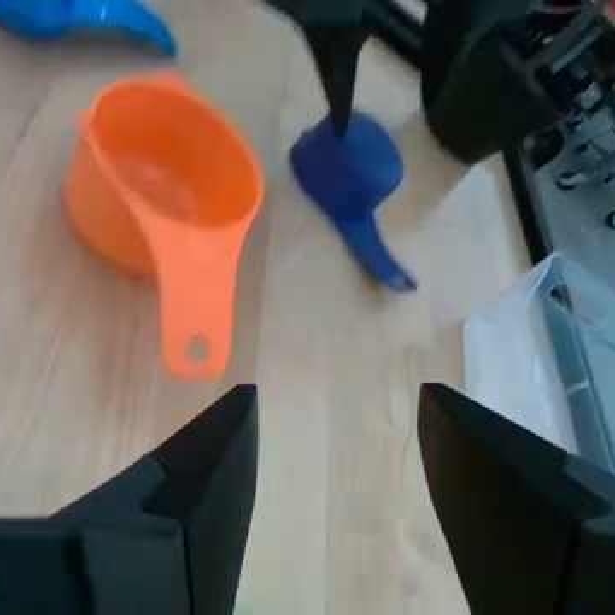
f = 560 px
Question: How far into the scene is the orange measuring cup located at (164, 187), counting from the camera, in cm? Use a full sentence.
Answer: The orange measuring cup located at (164, 187) has a depth from the camera of 28.5 centimeters.

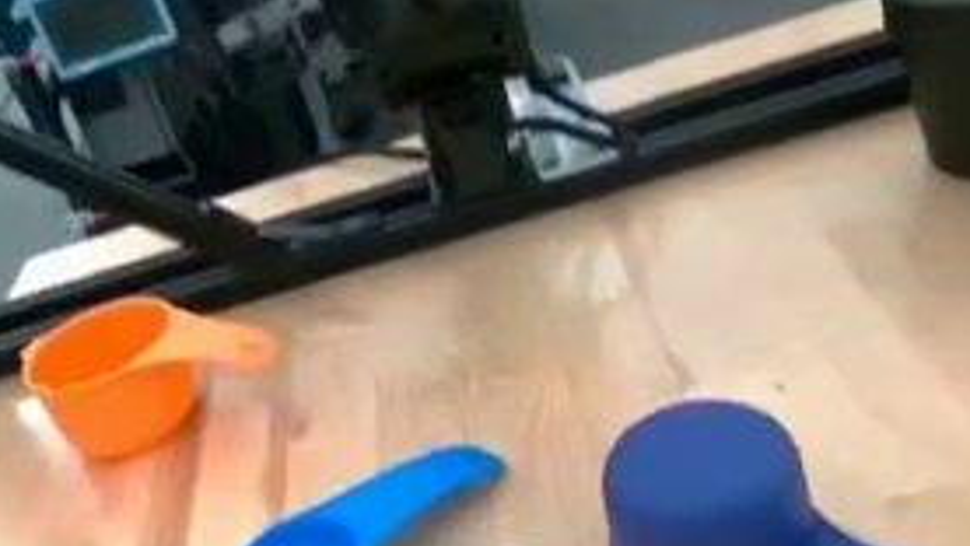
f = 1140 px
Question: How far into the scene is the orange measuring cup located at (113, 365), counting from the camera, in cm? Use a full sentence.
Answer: The orange measuring cup located at (113, 365) has a depth from the camera of 59.6 centimeters.

